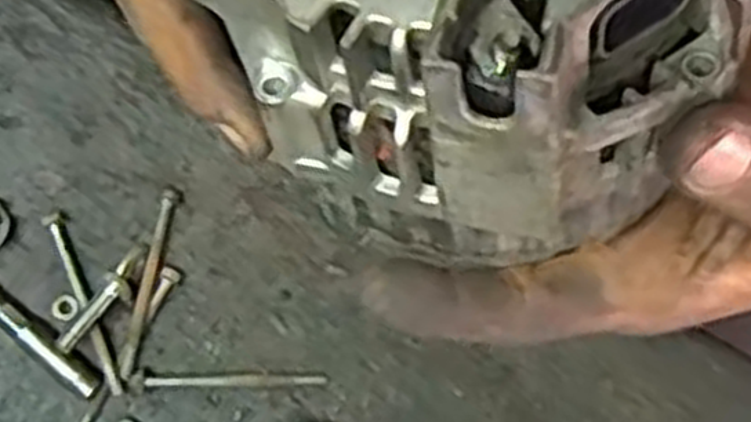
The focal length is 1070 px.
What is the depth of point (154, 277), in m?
0.43
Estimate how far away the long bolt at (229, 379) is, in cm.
42.1
